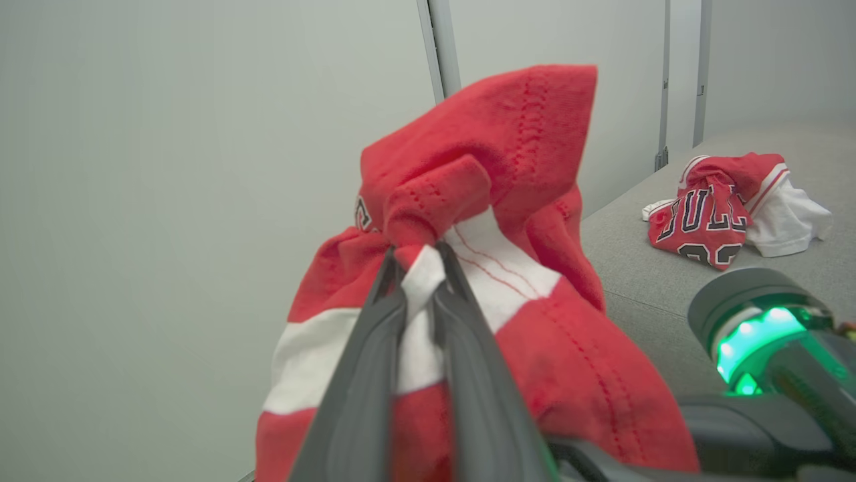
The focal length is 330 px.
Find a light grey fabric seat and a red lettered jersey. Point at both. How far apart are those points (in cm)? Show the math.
Light grey fabric seat: pixel (652, 280), depth ~ 43.2 cm
Red lettered jersey: pixel (697, 229), depth ~ 41.8 cm
Difference across the image ~ 8.5 cm
Depth difference = 43.2 - 41.8 = 1.4 cm
Total distance = sqrt(difference across the image**2 + depth difference**2) = sqrt(8.5**2 + 1.4**2) = 8.6 cm
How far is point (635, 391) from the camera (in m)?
0.076
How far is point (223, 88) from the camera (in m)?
0.464
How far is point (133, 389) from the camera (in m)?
0.467
